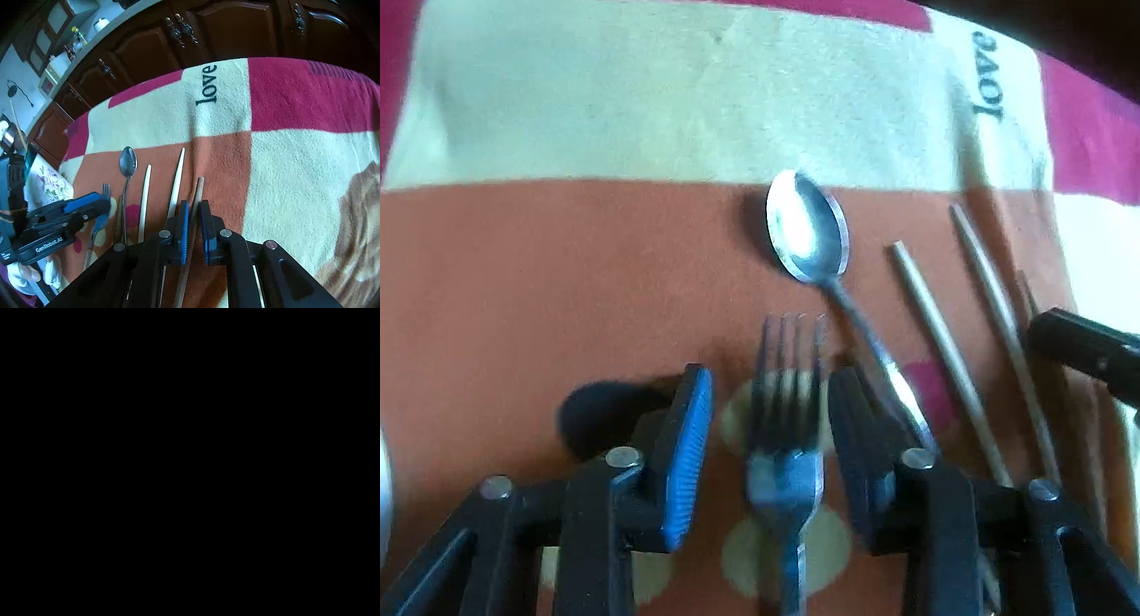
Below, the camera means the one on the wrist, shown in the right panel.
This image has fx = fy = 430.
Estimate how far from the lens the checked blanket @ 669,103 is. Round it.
15 cm, roughly.

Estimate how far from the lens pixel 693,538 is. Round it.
11 cm, roughly.

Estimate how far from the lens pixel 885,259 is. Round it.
16 cm, roughly.

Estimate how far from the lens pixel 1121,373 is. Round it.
11 cm, roughly.

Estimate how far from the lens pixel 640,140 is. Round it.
15 cm, roughly.

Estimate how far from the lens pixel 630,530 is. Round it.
7 cm, roughly.

